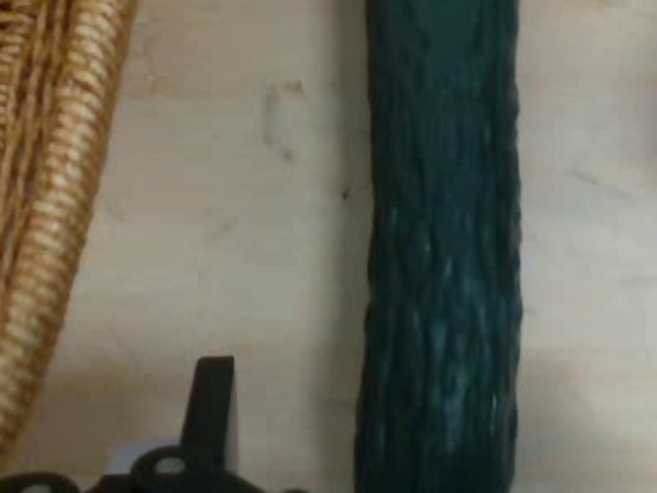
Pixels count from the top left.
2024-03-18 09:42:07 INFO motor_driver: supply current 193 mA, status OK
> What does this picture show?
It shows a dark green, cucumber-like object on a light surface beside the edge of something woven, with black gripper parts at the bottom.
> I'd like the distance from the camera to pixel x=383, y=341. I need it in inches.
about 8.6 inches
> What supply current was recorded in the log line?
The recorded supply current was 193 mA.
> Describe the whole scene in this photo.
A long, dark green, bumpy object that looks like a cucumber lies on a pale surface with a few small marks. The edge of a tan woven item shows on the left. Part of a black gripper is visible at the bottom left.
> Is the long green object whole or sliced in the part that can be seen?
The visible part is whole and unsliced.
